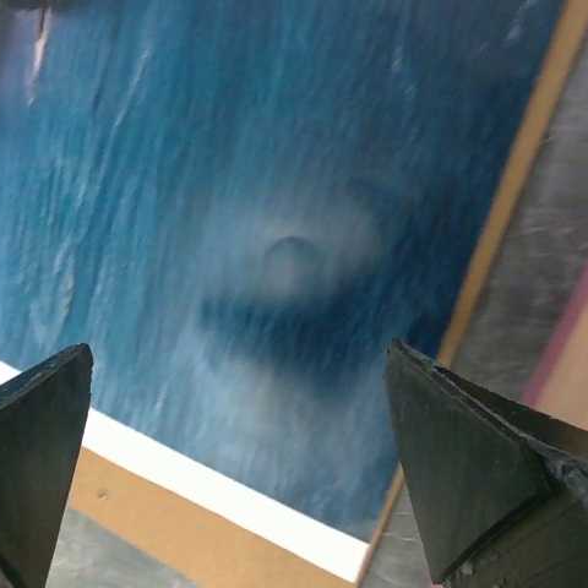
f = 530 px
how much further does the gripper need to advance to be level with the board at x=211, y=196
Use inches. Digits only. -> 2.1
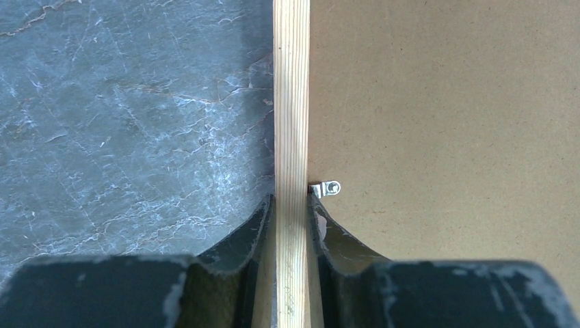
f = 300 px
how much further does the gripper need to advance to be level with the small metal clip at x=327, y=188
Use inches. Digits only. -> 0.4
